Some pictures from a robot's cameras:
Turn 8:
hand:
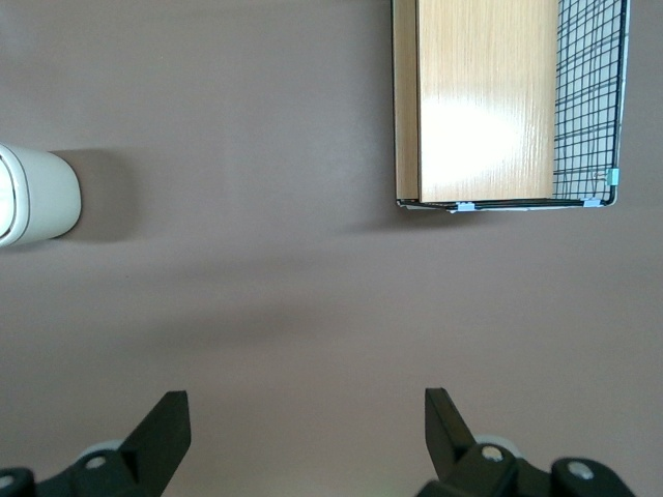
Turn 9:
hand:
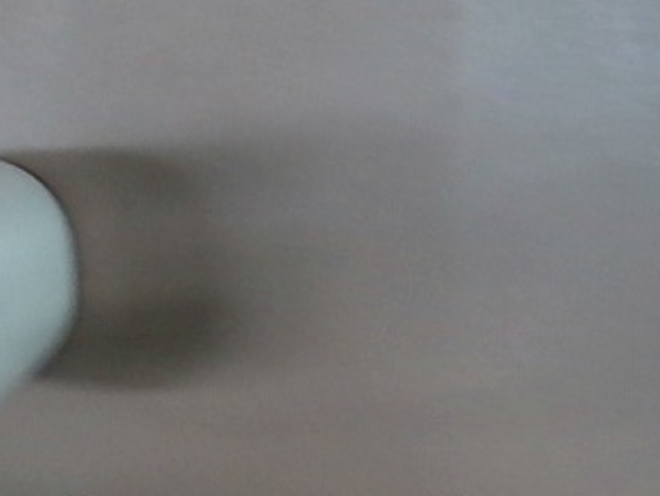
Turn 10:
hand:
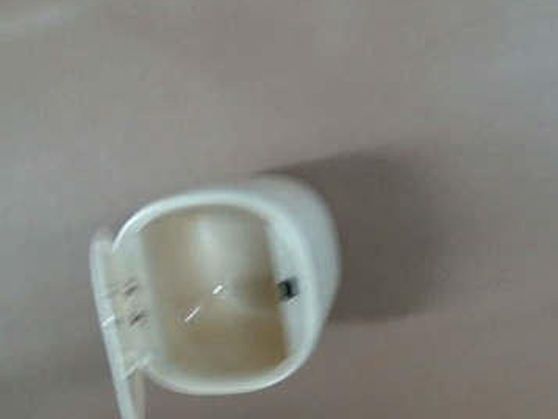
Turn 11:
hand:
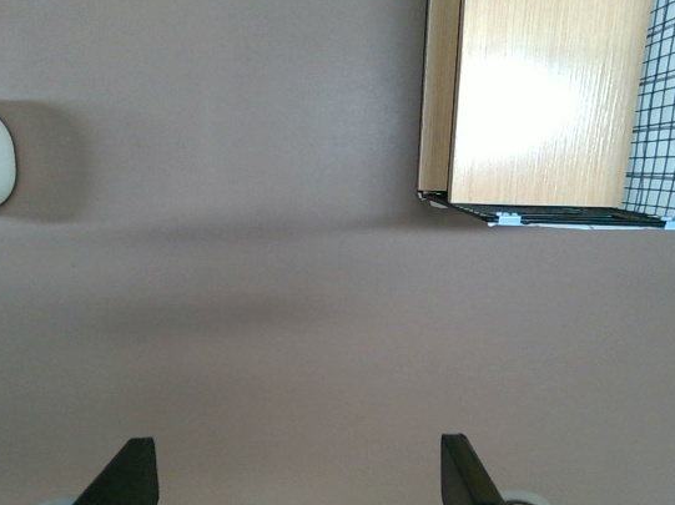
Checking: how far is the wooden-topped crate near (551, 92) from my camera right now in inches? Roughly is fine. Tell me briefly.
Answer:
16in, roughly.
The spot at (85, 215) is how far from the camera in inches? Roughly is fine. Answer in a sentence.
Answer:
It's 23in away.
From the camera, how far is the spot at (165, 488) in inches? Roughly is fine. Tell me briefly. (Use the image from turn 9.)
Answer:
Looks like 20in.
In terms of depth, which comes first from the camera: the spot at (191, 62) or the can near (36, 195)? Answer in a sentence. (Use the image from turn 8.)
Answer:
The nearer one is the can near (36, 195).
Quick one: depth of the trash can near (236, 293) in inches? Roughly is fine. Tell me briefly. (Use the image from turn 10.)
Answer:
Approximately 20in.
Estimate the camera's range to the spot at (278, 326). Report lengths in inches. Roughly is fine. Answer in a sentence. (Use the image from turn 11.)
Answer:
I'd say 24in.
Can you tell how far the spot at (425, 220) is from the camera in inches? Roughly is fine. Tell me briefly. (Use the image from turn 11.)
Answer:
About 23in.
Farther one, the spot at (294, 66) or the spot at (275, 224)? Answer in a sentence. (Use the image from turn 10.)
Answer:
The spot at (294, 66) is more distant.
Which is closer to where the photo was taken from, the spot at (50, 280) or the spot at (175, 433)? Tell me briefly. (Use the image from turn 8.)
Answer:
Closer: the spot at (175, 433)
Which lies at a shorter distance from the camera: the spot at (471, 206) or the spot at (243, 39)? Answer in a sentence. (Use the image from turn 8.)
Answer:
The spot at (471, 206) is closer.
